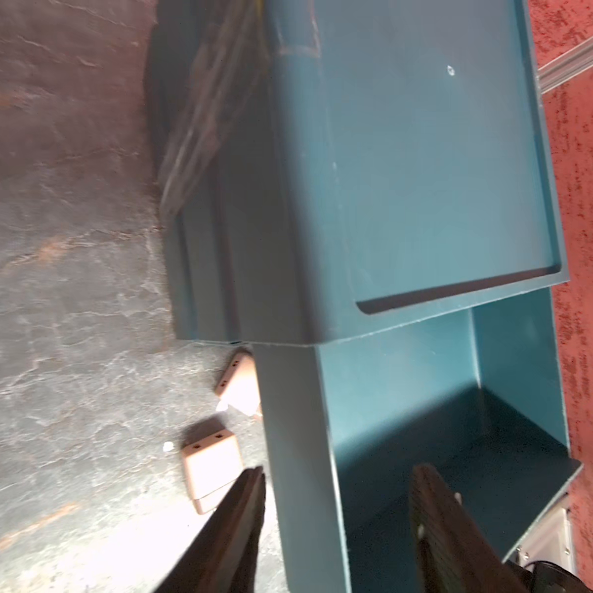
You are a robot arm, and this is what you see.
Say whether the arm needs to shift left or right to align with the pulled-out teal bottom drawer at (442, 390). I'm going with right.
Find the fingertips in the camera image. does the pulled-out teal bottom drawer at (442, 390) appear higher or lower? The pulled-out teal bottom drawer at (442, 390) is higher in the camera image.
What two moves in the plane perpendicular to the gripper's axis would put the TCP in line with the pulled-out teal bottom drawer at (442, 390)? Move the gripper 73 mm to the right and 73 mm down.
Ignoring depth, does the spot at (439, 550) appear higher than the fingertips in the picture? No.
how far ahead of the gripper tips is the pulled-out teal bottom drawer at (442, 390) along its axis 118 mm.
